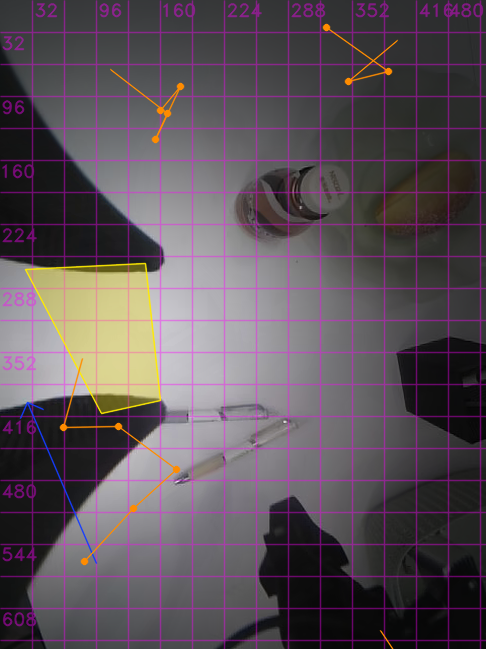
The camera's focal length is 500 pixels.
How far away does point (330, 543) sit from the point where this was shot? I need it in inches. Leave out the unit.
13.5
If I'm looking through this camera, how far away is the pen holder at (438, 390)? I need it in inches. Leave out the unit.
19.4
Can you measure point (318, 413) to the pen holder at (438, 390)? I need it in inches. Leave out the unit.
5.0
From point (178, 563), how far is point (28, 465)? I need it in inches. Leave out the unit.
20.0
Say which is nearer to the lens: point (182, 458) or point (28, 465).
point (28, 465)
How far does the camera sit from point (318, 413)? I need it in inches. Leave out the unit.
21.3
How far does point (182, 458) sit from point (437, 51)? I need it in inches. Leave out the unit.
19.7
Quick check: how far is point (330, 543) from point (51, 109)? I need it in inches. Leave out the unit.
16.4
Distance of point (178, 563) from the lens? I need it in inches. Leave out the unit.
20.4
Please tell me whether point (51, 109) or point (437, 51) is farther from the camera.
point (437, 51)
